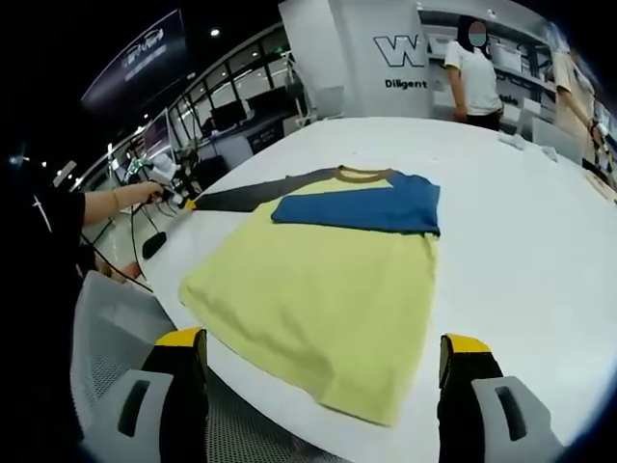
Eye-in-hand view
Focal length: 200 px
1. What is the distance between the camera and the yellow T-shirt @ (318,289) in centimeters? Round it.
24 centimeters, roughly.
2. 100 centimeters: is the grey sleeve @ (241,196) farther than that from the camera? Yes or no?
No.
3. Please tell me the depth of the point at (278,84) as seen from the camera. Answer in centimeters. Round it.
Roughly 281 centimeters from the viewpoint.
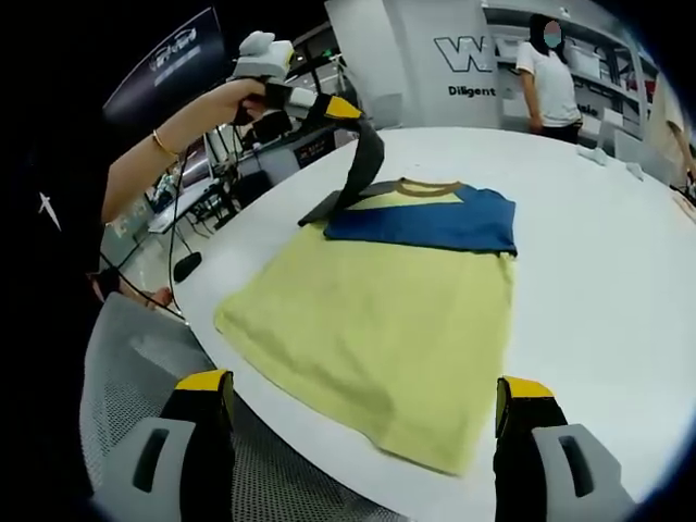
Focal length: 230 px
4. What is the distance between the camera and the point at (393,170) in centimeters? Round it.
54 centimeters, roughly.
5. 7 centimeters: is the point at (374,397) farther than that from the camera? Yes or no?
Yes.
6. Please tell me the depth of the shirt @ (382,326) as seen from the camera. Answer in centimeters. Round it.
Roughly 22 centimeters from the viewpoint.
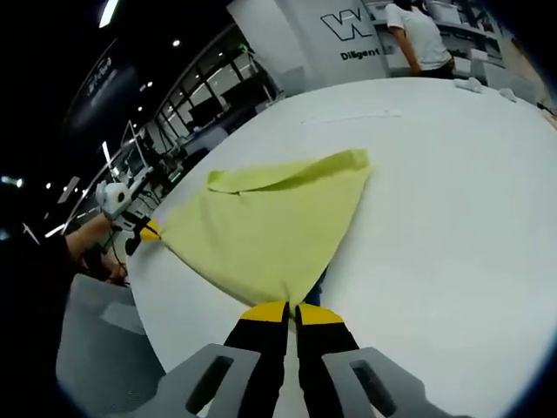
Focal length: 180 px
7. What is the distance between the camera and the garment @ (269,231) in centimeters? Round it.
20 centimeters, roughly.
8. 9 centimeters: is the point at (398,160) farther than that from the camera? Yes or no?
Yes.
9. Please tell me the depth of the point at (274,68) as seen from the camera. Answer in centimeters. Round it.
Roughly 183 centimeters from the viewpoint.
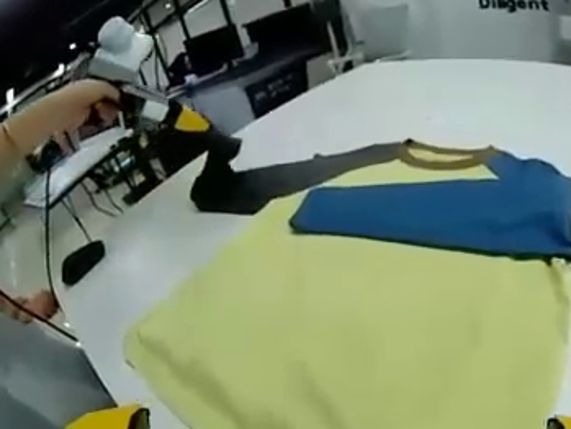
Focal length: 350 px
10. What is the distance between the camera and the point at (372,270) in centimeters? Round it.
28 centimeters, roughly.
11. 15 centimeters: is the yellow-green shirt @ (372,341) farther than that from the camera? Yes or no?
Yes.
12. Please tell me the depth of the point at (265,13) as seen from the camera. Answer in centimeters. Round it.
Roughly 361 centimeters from the viewpoint.
